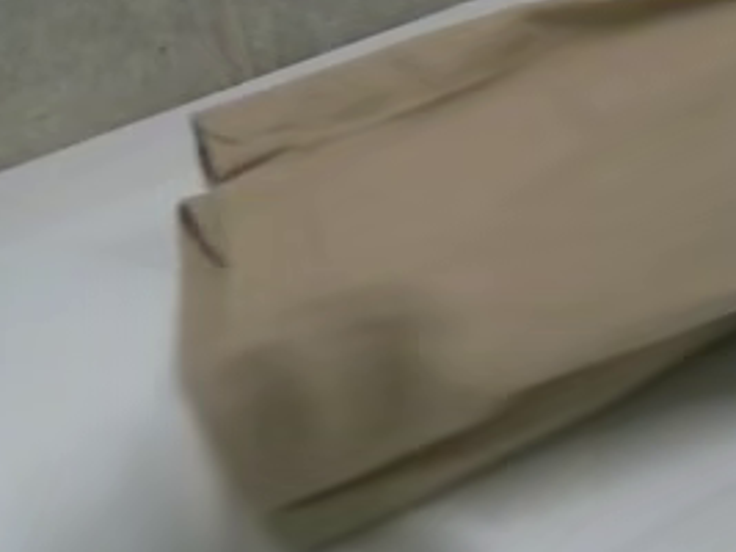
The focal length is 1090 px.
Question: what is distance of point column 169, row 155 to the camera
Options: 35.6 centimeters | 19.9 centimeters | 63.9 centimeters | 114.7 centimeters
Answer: 63.9 centimeters

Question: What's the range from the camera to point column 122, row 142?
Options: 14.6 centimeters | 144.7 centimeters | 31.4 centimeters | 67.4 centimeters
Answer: 67.4 centimeters

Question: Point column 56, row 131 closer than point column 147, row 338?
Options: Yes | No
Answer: No

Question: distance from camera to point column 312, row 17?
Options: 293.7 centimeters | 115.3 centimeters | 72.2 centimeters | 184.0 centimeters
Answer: 72.2 centimeters

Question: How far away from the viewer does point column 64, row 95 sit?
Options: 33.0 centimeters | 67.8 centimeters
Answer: 67.8 centimeters

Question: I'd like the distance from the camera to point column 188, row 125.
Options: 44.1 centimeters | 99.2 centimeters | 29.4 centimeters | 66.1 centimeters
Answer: 66.1 centimeters

